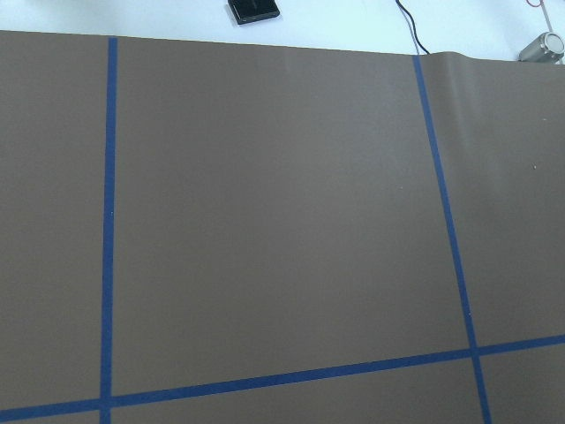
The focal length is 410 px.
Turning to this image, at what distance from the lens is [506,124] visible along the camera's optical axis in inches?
23.33

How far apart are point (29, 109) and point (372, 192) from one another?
40.1cm

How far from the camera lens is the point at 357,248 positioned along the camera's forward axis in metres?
0.488

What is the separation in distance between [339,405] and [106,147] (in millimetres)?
375

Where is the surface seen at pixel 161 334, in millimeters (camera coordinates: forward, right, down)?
(414, -123, 122)

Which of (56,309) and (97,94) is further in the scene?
(97,94)

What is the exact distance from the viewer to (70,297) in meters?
0.403

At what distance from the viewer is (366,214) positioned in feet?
1.649

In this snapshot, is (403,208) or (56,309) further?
(403,208)

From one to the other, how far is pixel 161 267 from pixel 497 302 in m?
0.411

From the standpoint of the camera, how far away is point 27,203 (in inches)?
16.34

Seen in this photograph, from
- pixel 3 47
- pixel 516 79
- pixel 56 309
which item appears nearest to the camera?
pixel 56 309

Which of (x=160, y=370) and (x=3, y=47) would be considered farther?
(x=3, y=47)

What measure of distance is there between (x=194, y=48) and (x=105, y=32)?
0.152 meters

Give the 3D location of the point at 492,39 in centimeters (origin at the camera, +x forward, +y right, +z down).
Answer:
(74.7, 38.4, -31.9)

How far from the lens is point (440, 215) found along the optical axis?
0.527 metres

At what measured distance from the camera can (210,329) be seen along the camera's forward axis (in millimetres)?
426

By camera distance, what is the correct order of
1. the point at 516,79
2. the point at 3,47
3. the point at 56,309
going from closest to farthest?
the point at 56,309 → the point at 3,47 → the point at 516,79

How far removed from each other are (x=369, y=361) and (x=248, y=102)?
0.335 meters

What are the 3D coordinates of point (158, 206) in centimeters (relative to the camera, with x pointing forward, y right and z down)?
(44.5, -13.5, -0.8)

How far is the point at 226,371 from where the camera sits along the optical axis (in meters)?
0.420

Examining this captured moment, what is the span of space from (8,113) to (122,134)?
116 mm

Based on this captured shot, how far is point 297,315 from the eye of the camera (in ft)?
1.482
